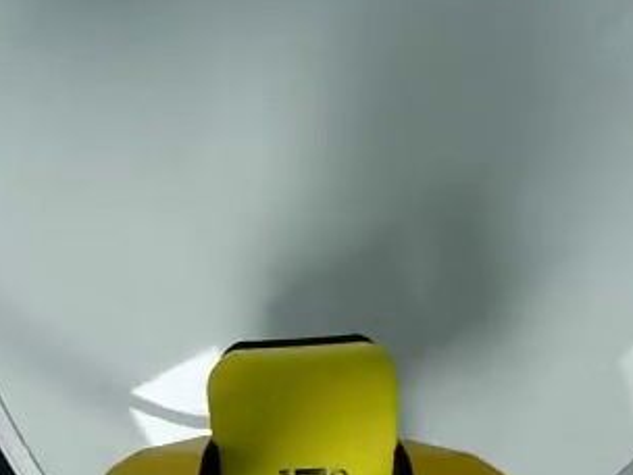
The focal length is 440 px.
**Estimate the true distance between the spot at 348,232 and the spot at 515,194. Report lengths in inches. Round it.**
Approx. 3 in.

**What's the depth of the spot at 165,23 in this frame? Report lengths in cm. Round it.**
Approx. 17 cm.

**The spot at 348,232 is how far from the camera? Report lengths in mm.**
Approx. 169 mm.

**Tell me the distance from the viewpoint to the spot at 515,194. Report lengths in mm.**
Approx. 173 mm.

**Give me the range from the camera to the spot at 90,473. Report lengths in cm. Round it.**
Approx. 16 cm.

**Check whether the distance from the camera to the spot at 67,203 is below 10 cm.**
No.

